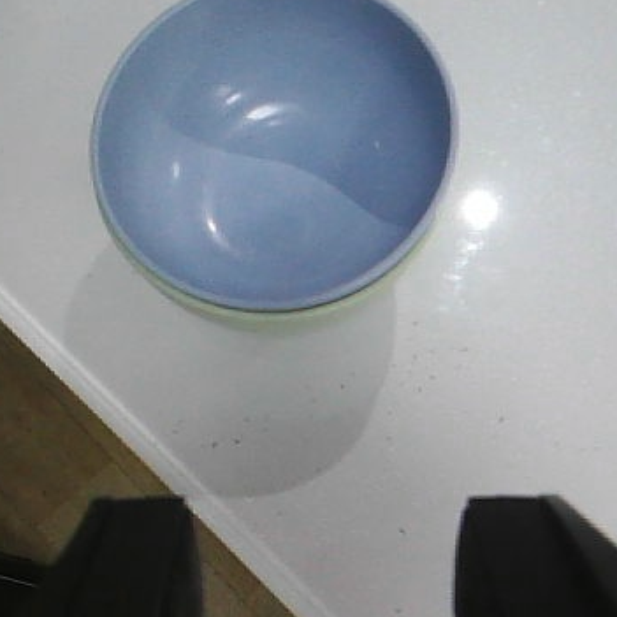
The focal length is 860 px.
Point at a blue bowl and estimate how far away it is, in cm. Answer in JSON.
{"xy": [271, 143], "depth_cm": 37.1}
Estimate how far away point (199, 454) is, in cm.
34.0
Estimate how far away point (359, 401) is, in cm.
34.9
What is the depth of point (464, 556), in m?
0.10
